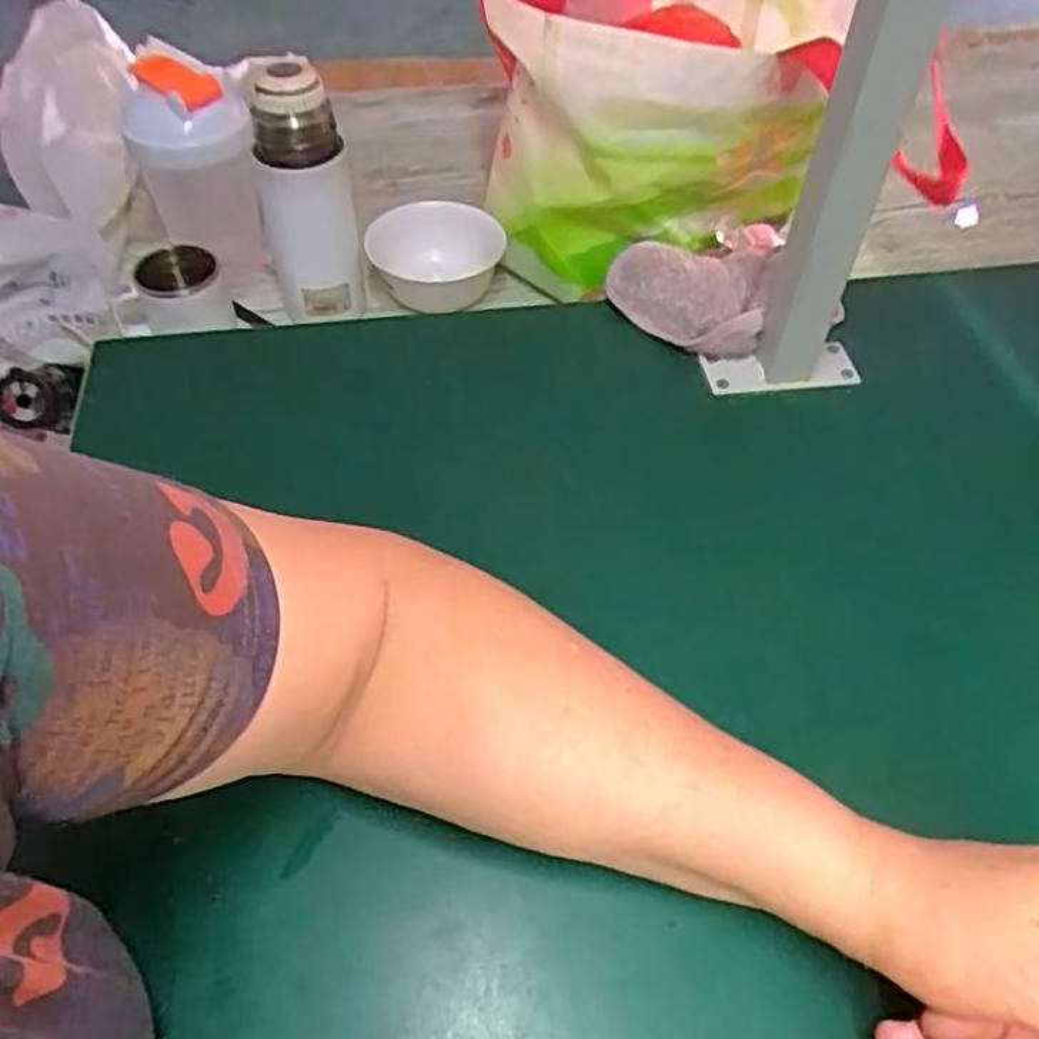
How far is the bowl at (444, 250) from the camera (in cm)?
75.3
